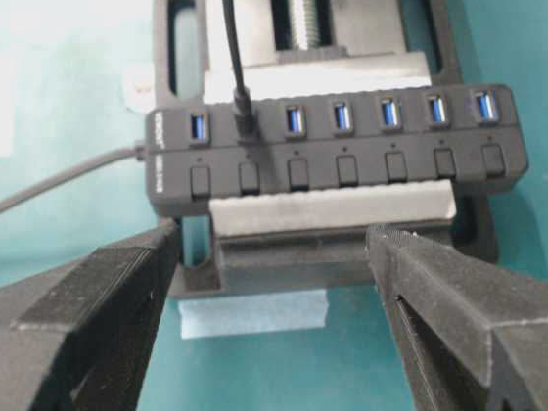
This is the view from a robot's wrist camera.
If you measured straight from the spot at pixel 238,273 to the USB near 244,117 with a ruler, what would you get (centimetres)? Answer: roughly 6.6 centimetres
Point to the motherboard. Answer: I can't find the motherboard in this picture.
